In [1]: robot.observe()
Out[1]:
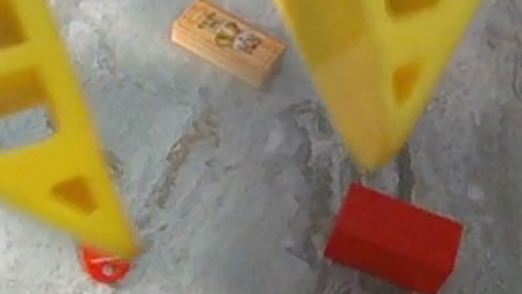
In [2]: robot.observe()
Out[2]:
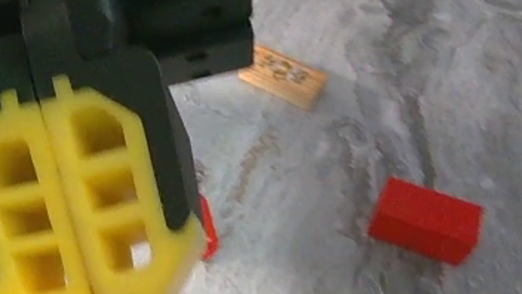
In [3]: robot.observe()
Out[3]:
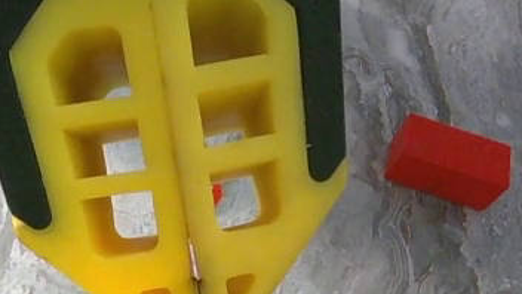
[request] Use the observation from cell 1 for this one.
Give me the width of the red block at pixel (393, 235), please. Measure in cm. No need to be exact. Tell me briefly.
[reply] To fit around the red block at pixel (393, 235), the fingers should spread 4 cm.
